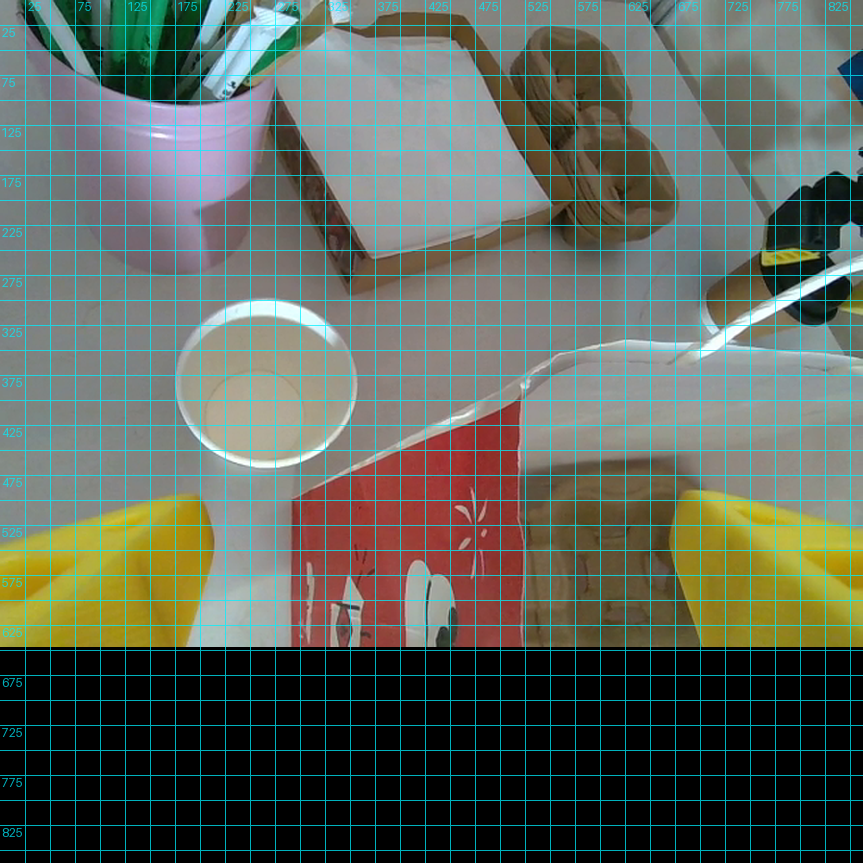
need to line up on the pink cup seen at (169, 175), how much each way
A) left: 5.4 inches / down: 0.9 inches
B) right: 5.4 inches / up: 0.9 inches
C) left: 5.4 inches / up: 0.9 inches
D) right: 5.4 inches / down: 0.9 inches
C)
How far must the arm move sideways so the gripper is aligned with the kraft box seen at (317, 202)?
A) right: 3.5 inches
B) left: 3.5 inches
B)
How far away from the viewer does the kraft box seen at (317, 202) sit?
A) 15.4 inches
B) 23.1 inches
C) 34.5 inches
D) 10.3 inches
A)
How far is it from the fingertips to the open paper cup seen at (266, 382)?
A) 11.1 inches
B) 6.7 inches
A)
